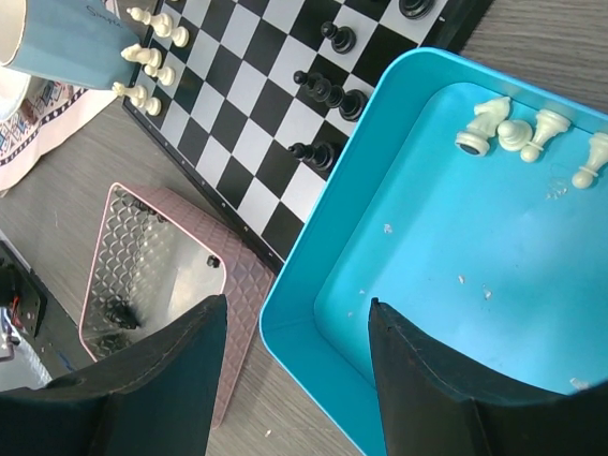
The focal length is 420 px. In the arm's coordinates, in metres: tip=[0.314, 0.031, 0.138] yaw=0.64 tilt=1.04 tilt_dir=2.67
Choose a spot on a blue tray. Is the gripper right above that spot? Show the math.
Blue tray: at (518, 267)
Going straight down, the gripper lands at: (424, 289)
Gap right in the image ~ 0.051 m
Gap up in the image ~ 0.013 m
Image right, in the arm's axes = (cos(yaw), sin(yaw)) = (cos(0.64), sin(0.64)) = (0.802, 0.597)
Image up, in the arm's axes = (-sin(yaw), cos(yaw)) = (-0.597, 0.802)
Move = gap right * image right + gap up * image up = 0.051 * (0.802, 0.597) + 0.013 * (-0.597, 0.802) = (0.033, 0.041) m
Goal = tip + move = (0.314, 0.031) + (0.033, 0.041) = (0.347, 0.072) m
Distance to move = sqrt(0.033**2 + 0.041**2) = 0.053 m
Lined up (within 0.02 m)? 0.053 >= 0.02, so no
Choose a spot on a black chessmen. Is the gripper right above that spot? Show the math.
Black chessmen: at (343, 40)
Going straight down, the gripper lands at: (424, 289)
Gap right in the image ~ -0.040 m
Gap up in the image ~ 0.149 m
Image right, in the arm's axes = (cos(yaw), sin(yaw)) = (cos(0.64), sin(0.64)) = (0.802, 0.597)
Image up, in the arm's axes = (-sin(yaw), cos(yaw)) = (-0.597, 0.802)
Move = gap right * image right + gap up * image up = -0.040 * (0.802, 0.597) + 0.149 * (-0.597, 0.802) = (-0.121, 0.096) m
Goal = tip + move = (0.314, 0.031) + (-0.121, 0.096) = (0.193, 0.127) m
Distance to move = sqrt((-0.121)**2 + 0.096**2) = 0.154 m
Lined up (within 0.02 m)? 0.154 >= 0.02, so no
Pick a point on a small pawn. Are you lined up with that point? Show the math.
Small pawn: at (515, 133)
Going straight down, the gripper lands at: (424, 289)
Gap right in the image ~ 0.052 m
Gap up in the image ~ 0.080 m
Image right, in the arm's axes = (cos(yaw), sin(yaw)) = (cos(0.64), sin(0.64)) = (0.802, 0.597)
Image up, in the arm's axes = (-sin(yaw), cos(yaw)) = (-0.597, 0.802)
Move = gap right * image right + gap up * image up = 0.052 * (0.802, 0.597) + 0.080 * (-0.597, 0.802) = (-0.006, 0.095) m
Goal = tip + move = (0.314, 0.031) + (-0.006, 0.095) = (0.308, 0.126) m
Distance to move = sqrt((-0.006)**2 + 0.095**2) = 0.095 m
Lined up (within 0.02 m)? 0.095 >= 0.02, so no
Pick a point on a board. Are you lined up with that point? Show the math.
Board: at (232, 117)
Going straight down, the gripper lands at: (424, 289)
Gap right in the image ~ -0.147 m
Gap up in the image ~ 0.127 m
Image right, in the arm's axes = (cos(yaw), sin(yaw)) = (cos(0.64), sin(0.64)) = (0.802, 0.597)
Image up, in the arm's axes = (-sin(yaw), cos(yaw)) = (-0.597, 0.802)
Move = gap right * image right + gap up * image up = -0.147 * (0.802, 0.597) + 0.127 * (-0.597, 0.802) = (-0.194, 0.014) m
Goal = tip + move = (0.314, 0.031) + (-0.194, 0.014) = (0.120, 0.045) m
Distance to move = sqrt((-0.194)**2 + 0.014**2) = 0.195 m
Lined up (within 0.02 m)? 0.195 >= 0.02, so no
